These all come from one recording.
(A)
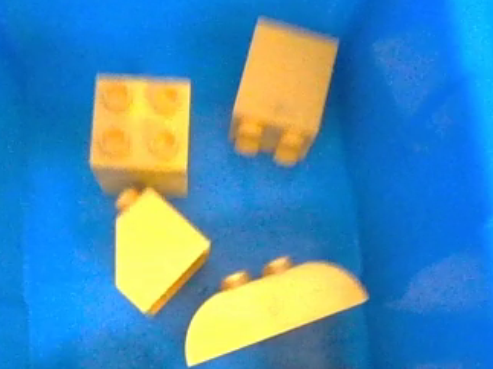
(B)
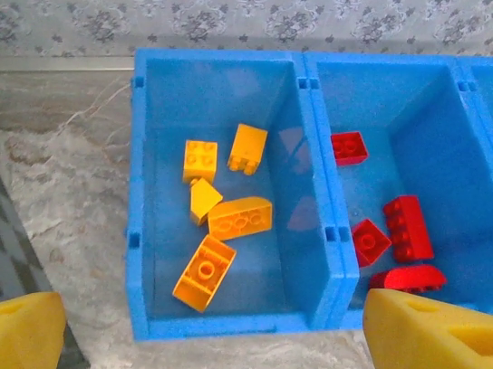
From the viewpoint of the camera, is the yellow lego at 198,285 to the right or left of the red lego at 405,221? left
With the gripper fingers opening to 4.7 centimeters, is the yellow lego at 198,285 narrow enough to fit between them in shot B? Yes
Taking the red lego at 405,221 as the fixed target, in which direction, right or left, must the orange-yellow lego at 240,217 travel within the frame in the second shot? right
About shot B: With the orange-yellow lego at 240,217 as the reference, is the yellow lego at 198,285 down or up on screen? down
